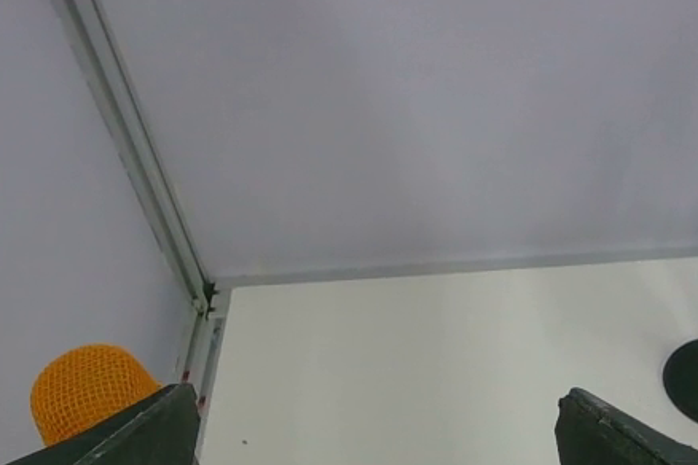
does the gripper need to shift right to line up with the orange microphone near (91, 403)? No.
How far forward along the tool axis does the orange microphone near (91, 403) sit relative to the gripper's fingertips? That'd be 4 cm.
